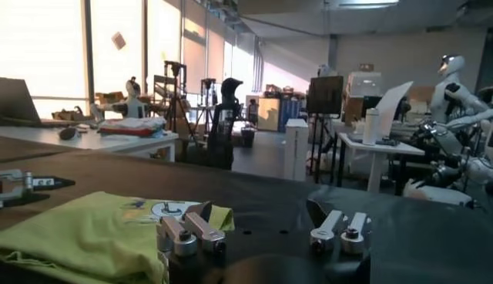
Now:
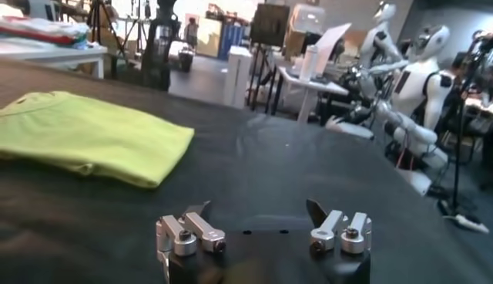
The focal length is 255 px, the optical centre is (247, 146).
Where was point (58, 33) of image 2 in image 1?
[141, 127]
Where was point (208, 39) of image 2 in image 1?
[267, 116]
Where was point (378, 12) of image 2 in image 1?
[443, 66]
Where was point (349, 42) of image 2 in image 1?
[415, 100]
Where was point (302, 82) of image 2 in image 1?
[367, 146]
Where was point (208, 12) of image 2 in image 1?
[266, 92]
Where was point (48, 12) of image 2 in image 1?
[140, 112]
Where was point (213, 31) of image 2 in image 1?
[272, 107]
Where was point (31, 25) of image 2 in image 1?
[123, 124]
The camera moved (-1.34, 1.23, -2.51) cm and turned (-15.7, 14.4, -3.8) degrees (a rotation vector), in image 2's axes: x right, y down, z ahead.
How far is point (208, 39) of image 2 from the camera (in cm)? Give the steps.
Match in image 1: (267, 116)
Lens distortion: small
Without the rotation = (267, 116) rotated by (15.7, -14.4, 3.8) degrees = (206, 39)
Disparity in x = 206 - 208 = -2 px, too small to triangulate
Estimated depth ≈ 769.2 cm
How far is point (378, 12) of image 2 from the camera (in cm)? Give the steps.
Match in image 1: (443, 66)
Lens distortion: small
Without the rotation = (443, 66) rotated by (15.7, -14.4, 3.8) degrees = (378, 11)
Disparity in y = 11 - 12 = -1 px, too small to triangulate
Estimated depth ≈ 260.2 cm
